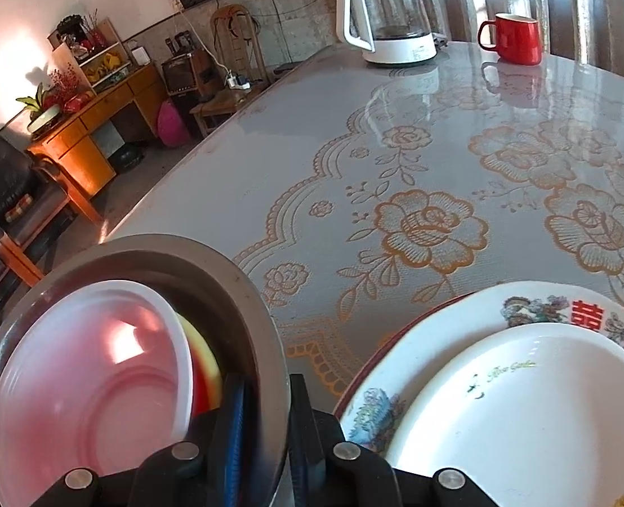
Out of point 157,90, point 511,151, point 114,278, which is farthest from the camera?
point 157,90

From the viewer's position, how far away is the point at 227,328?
0.124 metres

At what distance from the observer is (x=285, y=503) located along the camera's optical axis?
0.141 metres

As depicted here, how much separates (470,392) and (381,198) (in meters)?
0.183

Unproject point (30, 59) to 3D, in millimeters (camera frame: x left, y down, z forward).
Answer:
(2183, -1715, 1802)

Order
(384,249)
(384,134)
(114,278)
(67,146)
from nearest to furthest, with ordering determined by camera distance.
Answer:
(114,278), (384,249), (384,134), (67,146)

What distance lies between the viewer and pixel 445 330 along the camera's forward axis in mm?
148

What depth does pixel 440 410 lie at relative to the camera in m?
0.128

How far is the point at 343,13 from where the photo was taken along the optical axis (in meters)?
0.448

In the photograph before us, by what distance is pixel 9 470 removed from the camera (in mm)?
81

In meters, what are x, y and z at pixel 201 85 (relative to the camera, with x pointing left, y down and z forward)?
(0.726, -1.201, 2.140)

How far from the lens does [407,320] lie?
202mm

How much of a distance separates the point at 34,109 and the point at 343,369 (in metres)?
2.905

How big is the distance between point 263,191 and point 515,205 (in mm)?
230

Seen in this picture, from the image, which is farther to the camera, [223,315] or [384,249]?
[384,249]

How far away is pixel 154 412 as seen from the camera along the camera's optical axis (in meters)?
0.128

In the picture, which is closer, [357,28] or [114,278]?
[114,278]

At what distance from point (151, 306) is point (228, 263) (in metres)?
0.034

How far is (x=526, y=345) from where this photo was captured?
134 millimetres

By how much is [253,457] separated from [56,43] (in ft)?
10.772

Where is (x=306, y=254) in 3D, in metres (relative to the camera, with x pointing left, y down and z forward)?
(0.004, 0.001, 0.259)

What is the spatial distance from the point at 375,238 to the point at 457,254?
0.061 metres

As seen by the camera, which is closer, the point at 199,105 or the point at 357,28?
the point at 357,28
